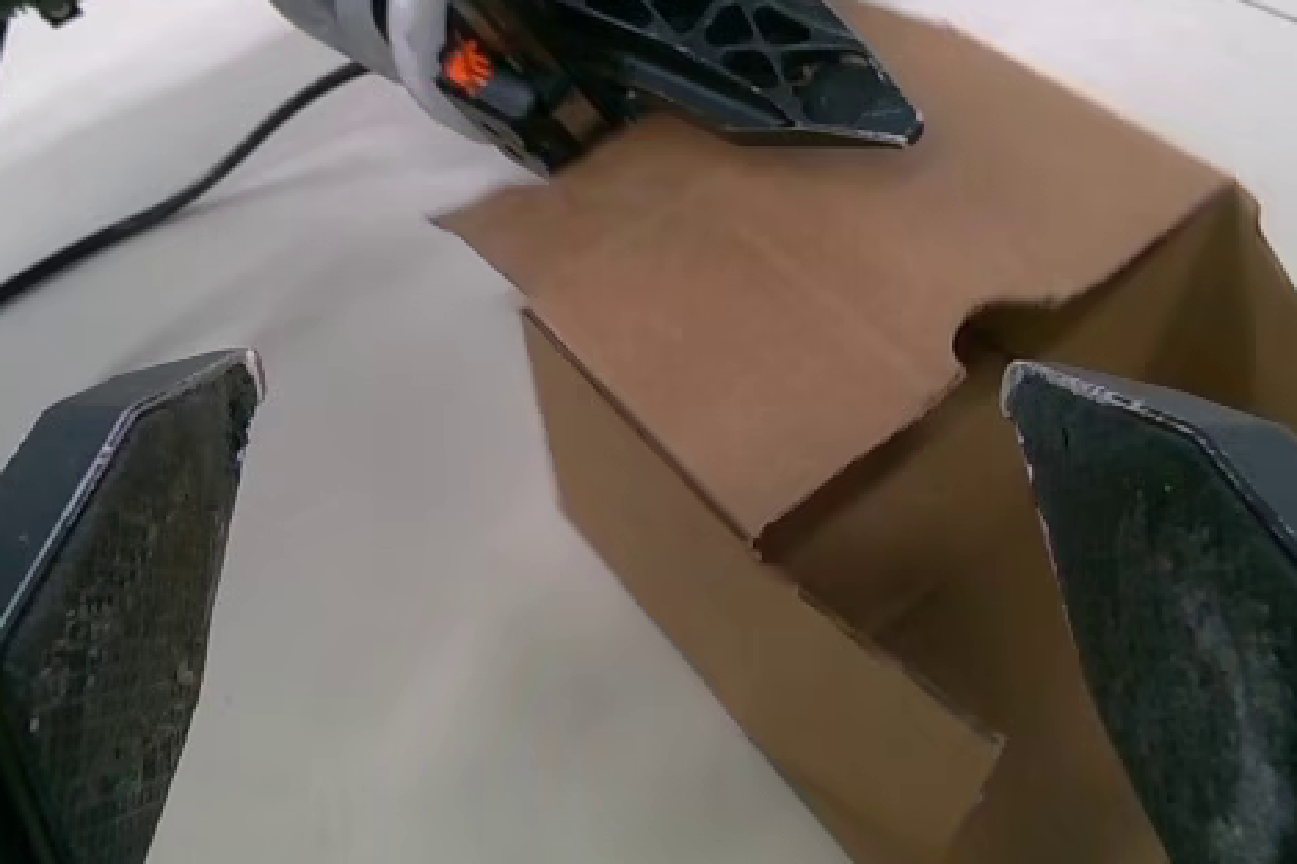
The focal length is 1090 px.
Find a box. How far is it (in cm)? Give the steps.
Location: (774, 335)
Opposite edges: (702, 669), (1256, 212)
Size in pixels = sqrt((1256 - 702)^2 + (669 - 212)^2) = 718 px
Physical size: about 11.7 cm
Distance = focal length * physical size / size in pixels = 1090 * 11.7 / 718 = 17.8 cm
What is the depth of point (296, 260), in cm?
31.4
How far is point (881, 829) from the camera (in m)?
0.169
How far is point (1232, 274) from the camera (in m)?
0.171
